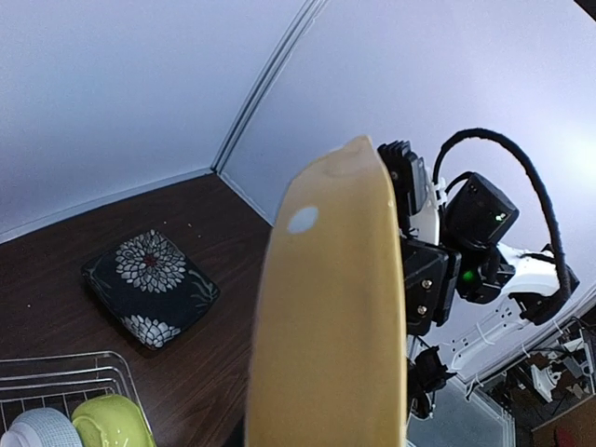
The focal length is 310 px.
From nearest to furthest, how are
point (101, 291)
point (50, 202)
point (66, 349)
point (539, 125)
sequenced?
1. point (66, 349)
2. point (101, 291)
3. point (50, 202)
4. point (539, 125)

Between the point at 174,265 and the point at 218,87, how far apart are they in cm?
41.8

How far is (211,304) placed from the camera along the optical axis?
0.55 m

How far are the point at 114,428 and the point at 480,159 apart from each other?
80.8 cm

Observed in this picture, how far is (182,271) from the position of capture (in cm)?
54.6

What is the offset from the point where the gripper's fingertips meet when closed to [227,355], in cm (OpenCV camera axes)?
(-13.5, 15.5, 40.6)

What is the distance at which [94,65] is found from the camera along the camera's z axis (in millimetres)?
359

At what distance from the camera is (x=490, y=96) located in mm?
576

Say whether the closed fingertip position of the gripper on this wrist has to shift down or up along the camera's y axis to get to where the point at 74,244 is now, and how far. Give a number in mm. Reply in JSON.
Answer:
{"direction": "up", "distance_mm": 33}

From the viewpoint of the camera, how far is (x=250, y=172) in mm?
897

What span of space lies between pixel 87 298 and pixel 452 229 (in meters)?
0.52

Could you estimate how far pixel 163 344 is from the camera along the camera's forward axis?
0.42 m

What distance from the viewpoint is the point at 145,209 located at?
2.033 ft

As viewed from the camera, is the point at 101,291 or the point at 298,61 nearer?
the point at 101,291

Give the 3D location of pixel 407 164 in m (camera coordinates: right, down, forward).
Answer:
(0.074, -0.050, 0.216)

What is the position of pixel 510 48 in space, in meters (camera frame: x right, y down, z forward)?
(0.456, -0.411, 0.514)

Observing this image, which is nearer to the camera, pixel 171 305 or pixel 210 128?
pixel 171 305

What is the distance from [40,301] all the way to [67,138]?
0.27 m

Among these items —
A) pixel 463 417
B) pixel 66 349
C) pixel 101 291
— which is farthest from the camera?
pixel 463 417

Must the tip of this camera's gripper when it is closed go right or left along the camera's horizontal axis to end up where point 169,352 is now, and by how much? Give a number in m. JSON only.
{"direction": "left", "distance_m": 0.217}

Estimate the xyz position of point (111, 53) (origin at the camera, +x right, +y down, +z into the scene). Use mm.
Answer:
(-303, -280, 369)

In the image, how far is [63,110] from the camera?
14.35 inches

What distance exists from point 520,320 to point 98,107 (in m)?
0.82

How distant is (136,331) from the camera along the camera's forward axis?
41.3 cm

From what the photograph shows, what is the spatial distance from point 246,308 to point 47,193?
444 mm

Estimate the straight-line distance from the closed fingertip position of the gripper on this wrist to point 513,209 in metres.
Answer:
0.26
